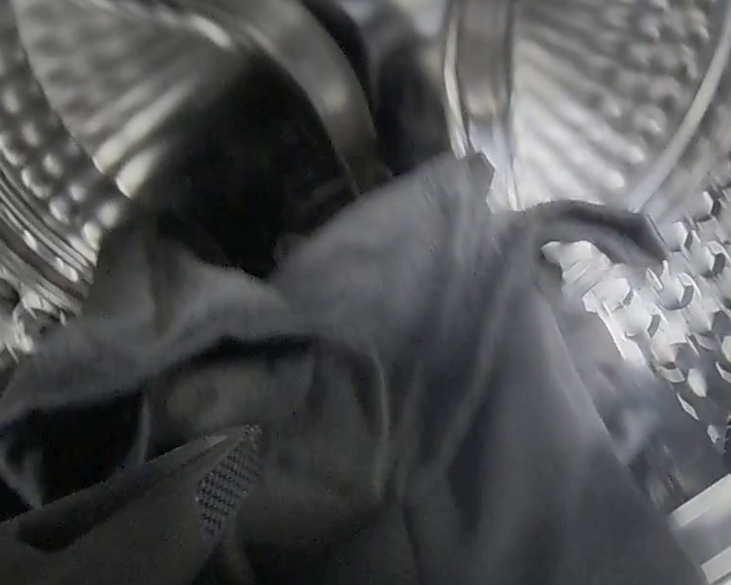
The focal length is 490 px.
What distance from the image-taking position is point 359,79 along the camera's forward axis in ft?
0.704

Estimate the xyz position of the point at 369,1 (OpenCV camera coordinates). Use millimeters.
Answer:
(-3, -125, 191)

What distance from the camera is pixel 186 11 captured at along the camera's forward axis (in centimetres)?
19.5

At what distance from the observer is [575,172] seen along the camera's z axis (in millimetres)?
258

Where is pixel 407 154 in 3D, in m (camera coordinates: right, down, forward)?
(0.019, -0.066, 0.232)

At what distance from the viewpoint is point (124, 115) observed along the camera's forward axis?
0.775 ft

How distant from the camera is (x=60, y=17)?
0.205 m

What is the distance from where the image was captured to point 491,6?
0.617 ft

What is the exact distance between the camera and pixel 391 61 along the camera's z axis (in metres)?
0.207

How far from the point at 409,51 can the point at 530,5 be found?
6.3 cm

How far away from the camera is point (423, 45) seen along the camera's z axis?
199 mm

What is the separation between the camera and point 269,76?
0.702 feet

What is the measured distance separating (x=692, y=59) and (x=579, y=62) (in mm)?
77

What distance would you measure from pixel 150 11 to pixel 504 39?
0.547 ft

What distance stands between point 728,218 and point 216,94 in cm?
28.2

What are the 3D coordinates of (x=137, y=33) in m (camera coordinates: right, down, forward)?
(-0.114, -0.116, 0.209)
